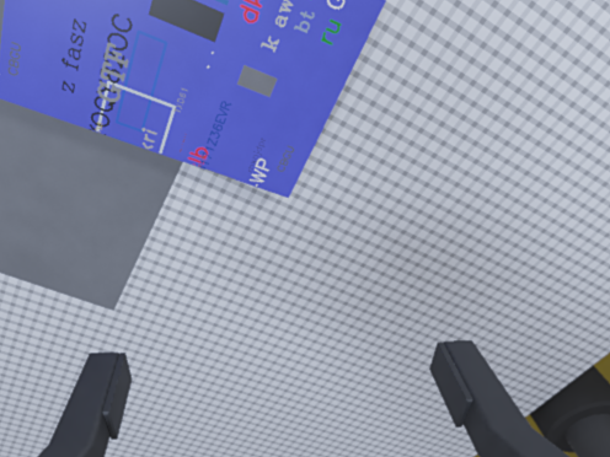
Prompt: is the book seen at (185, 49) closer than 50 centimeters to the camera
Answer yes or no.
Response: yes

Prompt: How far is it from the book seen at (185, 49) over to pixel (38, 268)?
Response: Roughly 21.4 centimeters in a straight line.

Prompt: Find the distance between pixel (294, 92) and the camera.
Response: Pixel (294, 92) sits about 27.7 centimeters away.

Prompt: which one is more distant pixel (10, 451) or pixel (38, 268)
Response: My answer is pixel (10, 451).

